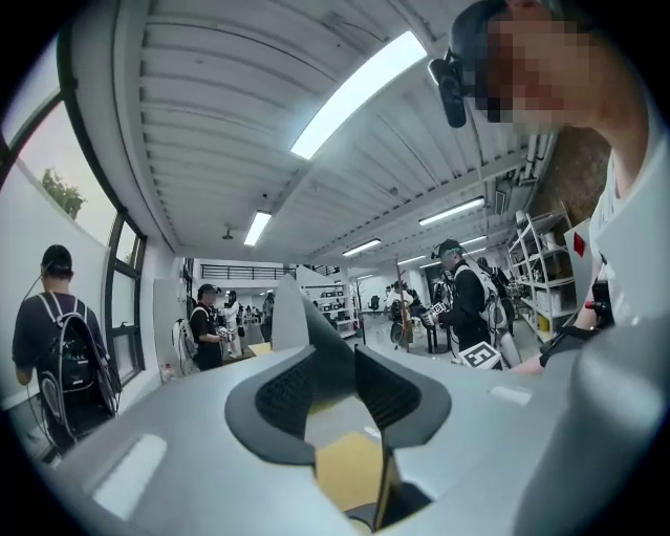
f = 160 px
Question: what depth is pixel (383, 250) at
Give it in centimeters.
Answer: 483.1 cm

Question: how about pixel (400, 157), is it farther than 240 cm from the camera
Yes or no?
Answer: no

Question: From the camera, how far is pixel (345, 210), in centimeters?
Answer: 276.8 cm

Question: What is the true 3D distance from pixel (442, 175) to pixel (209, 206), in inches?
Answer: 140.8 in

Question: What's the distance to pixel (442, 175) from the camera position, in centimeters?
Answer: 192.9 cm

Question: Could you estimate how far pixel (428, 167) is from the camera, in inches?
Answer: 70.3 in

